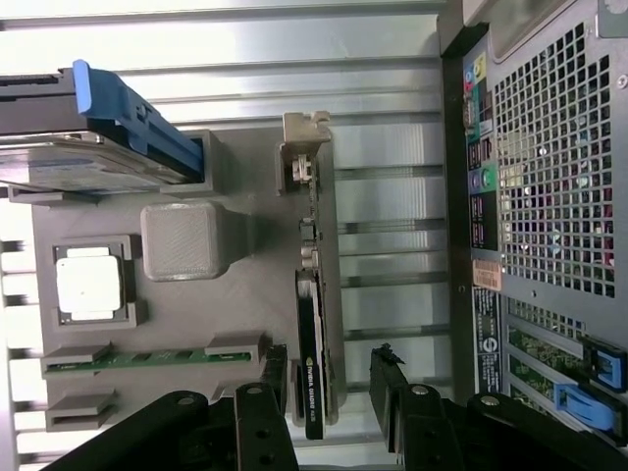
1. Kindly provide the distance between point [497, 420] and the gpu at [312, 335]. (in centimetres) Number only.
11.9
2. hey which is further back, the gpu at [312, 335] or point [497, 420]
gpu at [312, 335]
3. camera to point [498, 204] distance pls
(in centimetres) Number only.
22.6
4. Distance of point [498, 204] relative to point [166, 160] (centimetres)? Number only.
18.5
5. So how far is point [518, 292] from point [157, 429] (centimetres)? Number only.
19.2
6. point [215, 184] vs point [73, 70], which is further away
point [215, 184]
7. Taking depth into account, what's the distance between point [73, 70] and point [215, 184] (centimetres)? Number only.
12.5
